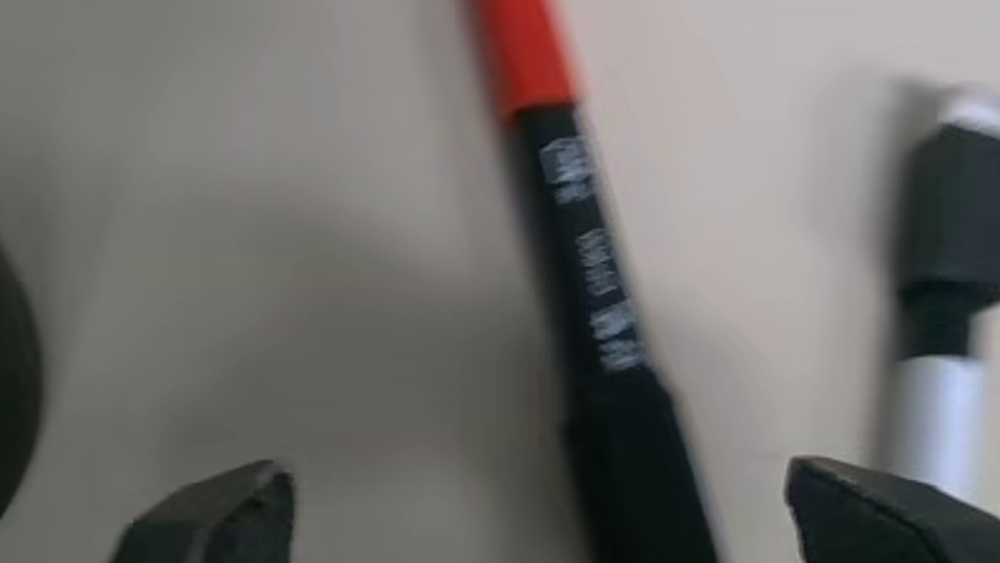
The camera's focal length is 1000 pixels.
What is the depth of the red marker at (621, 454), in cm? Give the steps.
True size: about 1.4 cm
Edge pixels: (569, 468), (683, 439)
Size in the image = sqrt((683 - 569)^2 + (468 - 439)^2) = 118 px
Distance = focal length * true size / size in the image = 1000 * 1.4 / 118 = 11.9 cm
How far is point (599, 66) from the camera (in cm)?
13.6
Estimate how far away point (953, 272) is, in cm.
12.9
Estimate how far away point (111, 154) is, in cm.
12.2
